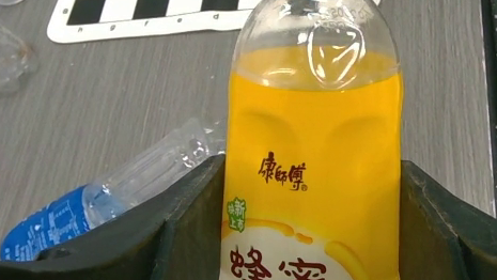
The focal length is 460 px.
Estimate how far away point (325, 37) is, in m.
0.111
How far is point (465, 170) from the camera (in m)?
0.326
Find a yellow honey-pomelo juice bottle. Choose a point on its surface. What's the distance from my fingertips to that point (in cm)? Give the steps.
Where the fingertips would meet: pixel (305, 168), depth ≈ 14.9 cm
Yellow honey-pomelo juice bottle: pixel (311, 164), depth ≈ 11.3 cm
Forward = object depth - fingertip depth = 11.3 - 14.9 = -3.6 cm
Right of the fingertips ≈ 0.2 cm
Down from the fingertips ≈ -0.5 cm
Straight-line distance = √(forward² + right² + down²) = √((-3.6)² + 0.2² + (-0.5)²) = 3.6 cm
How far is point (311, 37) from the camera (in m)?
0.111
